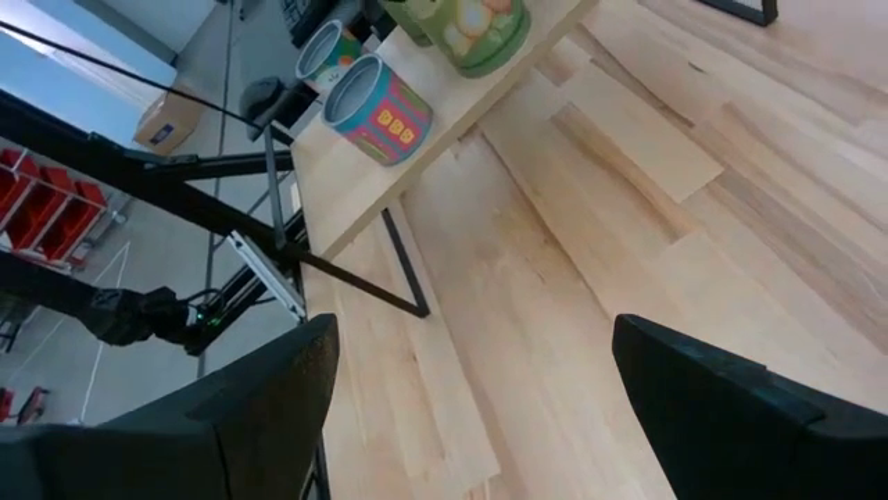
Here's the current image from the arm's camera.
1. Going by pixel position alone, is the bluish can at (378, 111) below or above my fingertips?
above
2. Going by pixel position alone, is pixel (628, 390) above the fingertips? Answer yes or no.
no
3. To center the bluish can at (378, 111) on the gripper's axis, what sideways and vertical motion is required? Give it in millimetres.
56 millimetres left and 37 millimetres up
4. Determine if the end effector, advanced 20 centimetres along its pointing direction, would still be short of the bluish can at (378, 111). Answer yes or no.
yes
